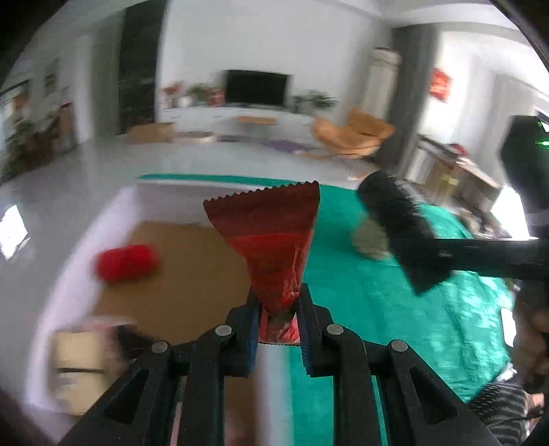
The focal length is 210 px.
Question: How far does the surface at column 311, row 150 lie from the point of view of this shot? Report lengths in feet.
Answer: I'd estimate 8.4 ft.

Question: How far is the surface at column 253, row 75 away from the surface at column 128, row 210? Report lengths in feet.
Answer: About 9.2 ft, straight-line.

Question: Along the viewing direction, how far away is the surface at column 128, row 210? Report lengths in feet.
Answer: Approximately 1.2 ft.

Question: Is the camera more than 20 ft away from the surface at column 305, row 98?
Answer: nope

